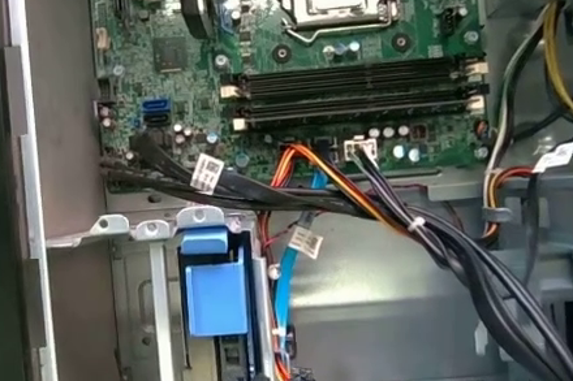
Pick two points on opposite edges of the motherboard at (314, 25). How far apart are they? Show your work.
True size ≈ 24.5 cm
Edge pixels: (94, 36), (479, 18)
Size in pixels = sqrt((479 - 94)^2 + (36 - 18)^2) = 385 px
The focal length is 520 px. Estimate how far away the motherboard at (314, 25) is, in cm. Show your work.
Depth = focal length * true size / size in pixels = 520 * 24.5 / 385 = 33.1 cm
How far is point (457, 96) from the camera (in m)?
0.311
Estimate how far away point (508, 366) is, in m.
0.337
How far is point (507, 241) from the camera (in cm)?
30.1
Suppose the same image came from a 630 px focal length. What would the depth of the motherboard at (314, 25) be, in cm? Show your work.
Depth = focal length * true size / size in pixels = 630 * 24.5 / 385 = 40.1 cm
